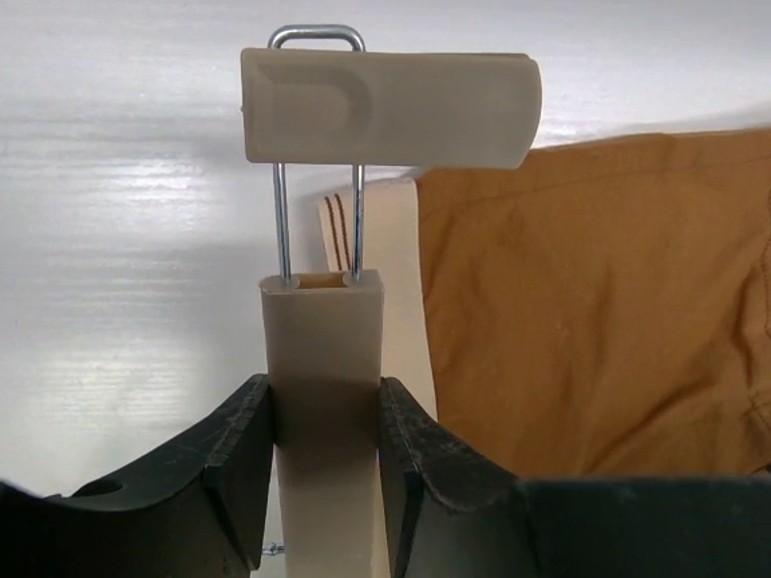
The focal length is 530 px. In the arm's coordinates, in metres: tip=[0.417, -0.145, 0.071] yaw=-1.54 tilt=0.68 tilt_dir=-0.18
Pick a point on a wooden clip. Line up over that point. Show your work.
Wooden clip: at (390, 109)
Spot straight below the gripper: (325, 385)
Error right in the image ≈ 0.007 m
Error up in the image ≈ 0.068 m
Image right, in the arm's axes = (cos(yaw), sin(yaw)) = (cos(-1.54), sin(-1.54)) = (0.031, -1.000)
Image up, in the arm's axes = (-sin(yaw), cos(yaw)) = (1.000, 0.031)
Move = error right × image right + error up × image up = 0.007 × (0.031, -1.000) + 0.068 × (1.000, 0.031) = (0.068, -0.005) m
Goal = tip + move = (0.417, -0.145) + (0.068, -0.005) = (0.485, -0.150) m
Length of the move = √(0.068² + (-0.005)²) = 0.068 m
Lined up before moving (within 0.02 m)? 0.068 ≥ 0.02, so no
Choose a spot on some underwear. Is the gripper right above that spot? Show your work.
Underwear: at (584, 308)
Spot straight below the gripper: (325, 385)
Error right in the image ≈ 0.116 m
Error up in the image ≈ 0.008 m
Image right, in the arm's axes = (cos(yaw), sin(yaw)) = (cos(-1.54), sin(-1.54)) = (0.031, -1.000)
Image up, in the arm's axes = (-sin(yaw), cos(yaw)) = (1.000, 0.031)
Move = error right × image right + error up × image up = 0.116 × (0.031, -1.000) + 0.008 × (1.000, 0.031) = (0.012, -0.116) m
Goal = tip + move = (0.417, -0.145) + (0.012, -0.116) = (0.429, -0.261) m
Length of the move = √(0.012² + (-0.116)²) = 0.117 m
Lined up (within 0.02 m)? 0.117 ≥ 0.02, so no
